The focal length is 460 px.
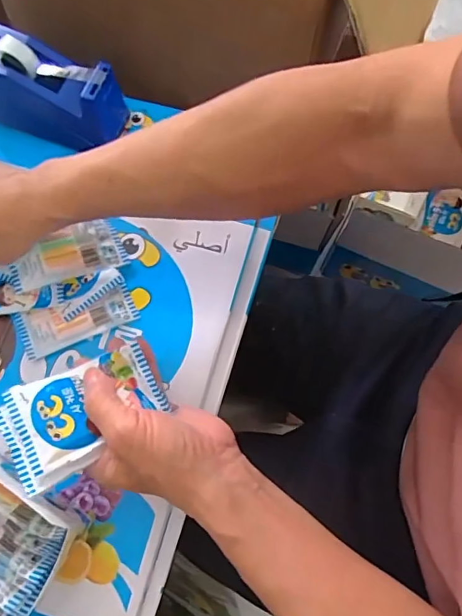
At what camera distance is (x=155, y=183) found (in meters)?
0.317

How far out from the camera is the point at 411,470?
350 millimetres

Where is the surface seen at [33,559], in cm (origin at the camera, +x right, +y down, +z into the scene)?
(-13.4, 17.1, 29.4)

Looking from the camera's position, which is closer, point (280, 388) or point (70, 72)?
point (70, 72)

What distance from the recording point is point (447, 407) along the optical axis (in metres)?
0.320

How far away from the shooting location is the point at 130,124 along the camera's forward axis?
0.489m

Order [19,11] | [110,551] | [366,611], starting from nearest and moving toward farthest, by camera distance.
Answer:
[366,611] < [110,551] < [19,11]

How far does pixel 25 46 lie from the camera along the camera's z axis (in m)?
0.422

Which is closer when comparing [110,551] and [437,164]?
[437,164]

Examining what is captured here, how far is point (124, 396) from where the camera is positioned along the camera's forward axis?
1.071 ft

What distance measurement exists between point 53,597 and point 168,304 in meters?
0.256

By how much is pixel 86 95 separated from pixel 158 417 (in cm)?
30.0

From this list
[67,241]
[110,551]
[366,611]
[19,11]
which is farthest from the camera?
[19,11]

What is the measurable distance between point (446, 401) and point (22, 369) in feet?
1.093

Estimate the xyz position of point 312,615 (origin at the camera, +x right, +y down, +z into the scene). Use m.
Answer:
(0.048, 0.182, 0.265)

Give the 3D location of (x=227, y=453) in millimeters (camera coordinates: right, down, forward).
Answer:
(-2, 97, 304)

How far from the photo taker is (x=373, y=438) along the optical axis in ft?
1.454

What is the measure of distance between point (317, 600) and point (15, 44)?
19.74 inches

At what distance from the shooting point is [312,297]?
519 mm

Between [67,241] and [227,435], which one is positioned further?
[67,241]

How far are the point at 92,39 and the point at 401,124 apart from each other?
36.0 centimetres

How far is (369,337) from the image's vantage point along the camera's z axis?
504 mm

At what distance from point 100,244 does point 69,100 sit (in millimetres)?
135
